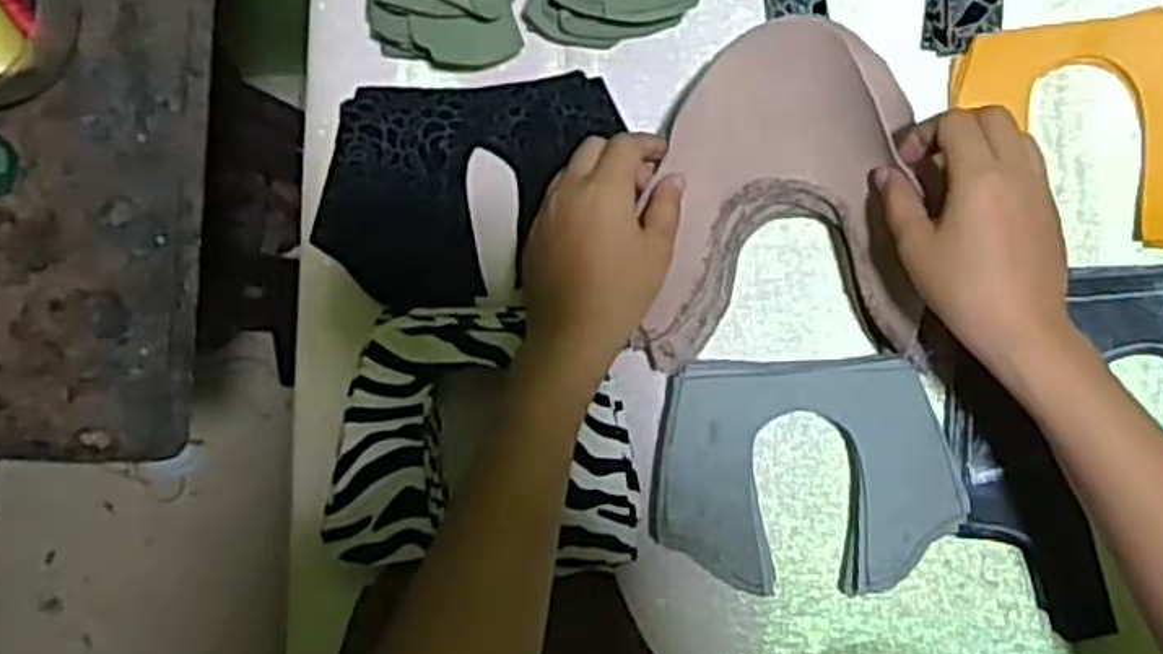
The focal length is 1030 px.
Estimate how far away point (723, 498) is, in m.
0.542
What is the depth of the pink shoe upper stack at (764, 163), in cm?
53.9
